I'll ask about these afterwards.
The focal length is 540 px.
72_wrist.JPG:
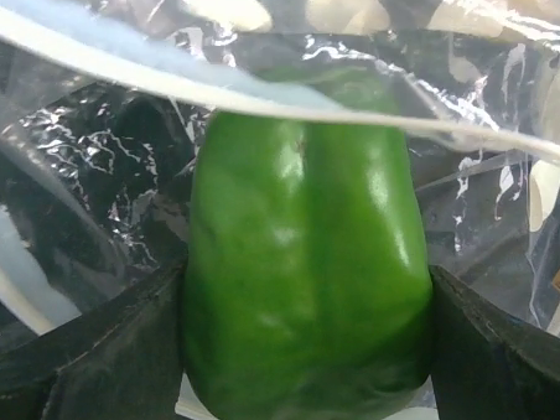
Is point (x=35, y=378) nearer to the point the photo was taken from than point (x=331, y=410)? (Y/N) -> Y
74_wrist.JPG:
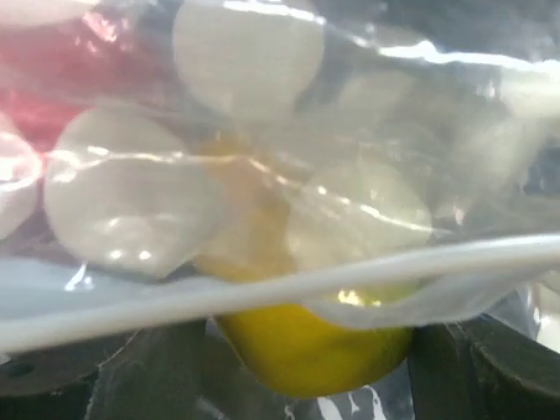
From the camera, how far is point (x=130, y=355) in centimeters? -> It's roughly 8.4 cm from the lens.
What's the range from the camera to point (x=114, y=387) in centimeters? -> Estimated at 7.6 cm.
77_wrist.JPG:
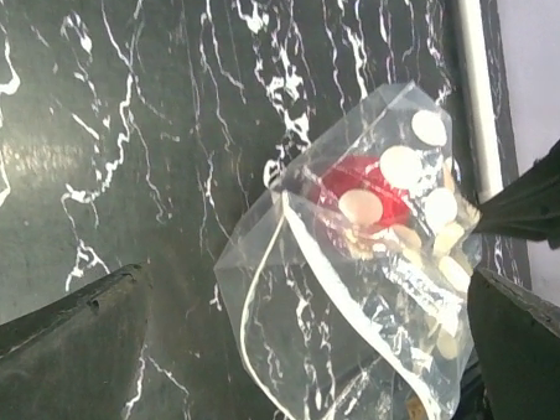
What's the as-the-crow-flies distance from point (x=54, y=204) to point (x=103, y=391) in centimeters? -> That's roughly 17.3 cm.
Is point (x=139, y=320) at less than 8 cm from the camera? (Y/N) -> N
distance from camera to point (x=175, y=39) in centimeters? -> It's roughly 33.1 cm from the lens.
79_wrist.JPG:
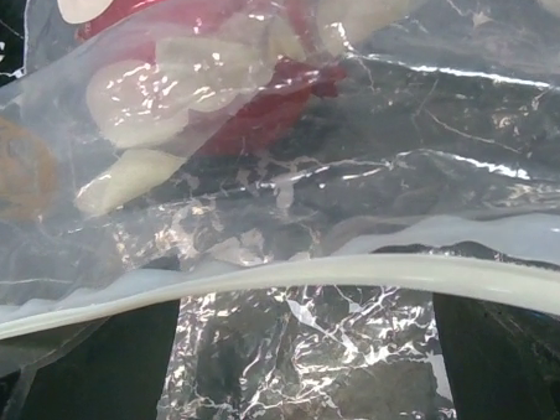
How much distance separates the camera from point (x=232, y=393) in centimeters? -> Looks like 16.7 cm.
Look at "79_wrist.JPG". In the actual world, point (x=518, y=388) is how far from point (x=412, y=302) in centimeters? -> ~8.3 cm
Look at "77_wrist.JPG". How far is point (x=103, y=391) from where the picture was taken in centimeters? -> I'd say 11.8 cm.
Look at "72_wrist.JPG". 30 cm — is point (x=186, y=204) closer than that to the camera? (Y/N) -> Y
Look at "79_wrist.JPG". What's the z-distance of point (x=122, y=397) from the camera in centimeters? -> Around 10.9 cm.
